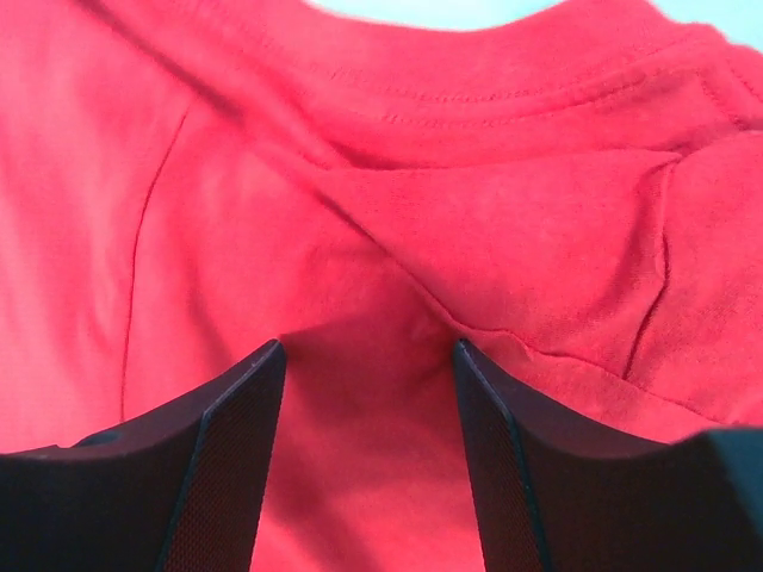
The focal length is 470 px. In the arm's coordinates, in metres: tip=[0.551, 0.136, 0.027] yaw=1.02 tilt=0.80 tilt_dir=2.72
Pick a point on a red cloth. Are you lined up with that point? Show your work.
Red cloth: pixel (234, 173)
Where the gripper would land if lowered straight down: (366, 349)
Offset right in the picture ≈ -0.044 m
Offset up in the picture ≈ 0.058 m
Picture right, in the arm's axes = (cos(yaw), sin(yaw)) = (cos(1.02), sin(1.02)) = (0.523, 0.852)
Picture up, in the arm's axes = (-sin(yaw), cos(yaw)) = (-0.852, 0.523)
Move = offset right × picture right + offset up × picture up = -0.044 × (0.523, 0.852) + 0.058 × (-0.852, 0.523) = (-0.072, -0.007) m
Target = tip + move = (0.551, 0.136) + (-0.072, -0.007) = (0.479, 0.129) m
Distance to move = √((-0.072)² + (-0.007)²) = 0.072 m
Lined up (within 0.02 m)? 0.072 ≥ 0.02, so no
